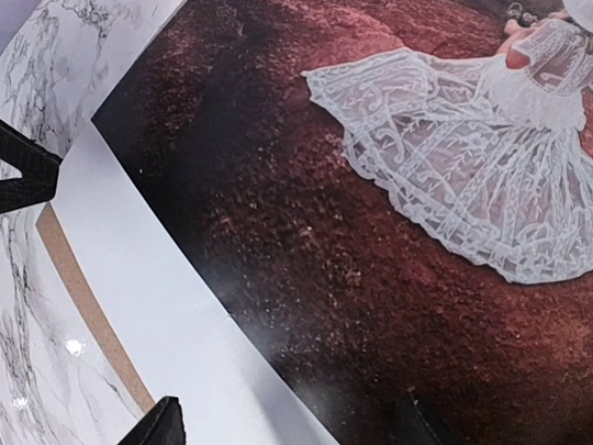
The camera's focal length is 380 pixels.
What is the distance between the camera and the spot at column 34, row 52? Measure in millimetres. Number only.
242
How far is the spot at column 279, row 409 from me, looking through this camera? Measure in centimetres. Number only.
11.0
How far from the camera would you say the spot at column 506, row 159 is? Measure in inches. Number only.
3.8
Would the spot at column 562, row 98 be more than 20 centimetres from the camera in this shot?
no
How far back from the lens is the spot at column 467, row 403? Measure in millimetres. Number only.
89
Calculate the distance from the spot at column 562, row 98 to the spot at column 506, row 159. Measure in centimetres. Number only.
2.9
